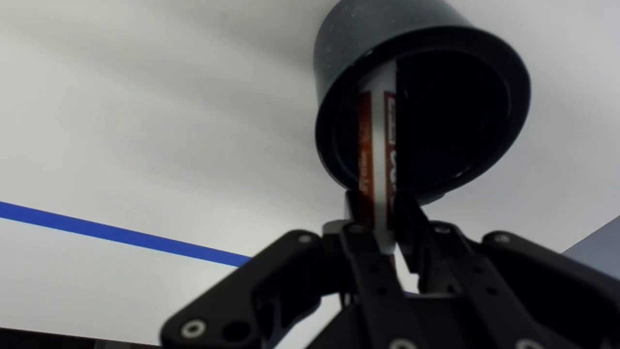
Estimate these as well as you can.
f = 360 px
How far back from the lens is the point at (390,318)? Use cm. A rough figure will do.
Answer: Close to 8 cm.
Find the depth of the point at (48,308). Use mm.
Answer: Close to 445 mm.
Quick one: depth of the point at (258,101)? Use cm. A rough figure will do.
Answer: 26 cm, roughly.
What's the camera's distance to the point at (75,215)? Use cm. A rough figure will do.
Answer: That's 33 cm.
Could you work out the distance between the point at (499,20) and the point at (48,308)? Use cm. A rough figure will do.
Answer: ~57 cm
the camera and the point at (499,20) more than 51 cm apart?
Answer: no
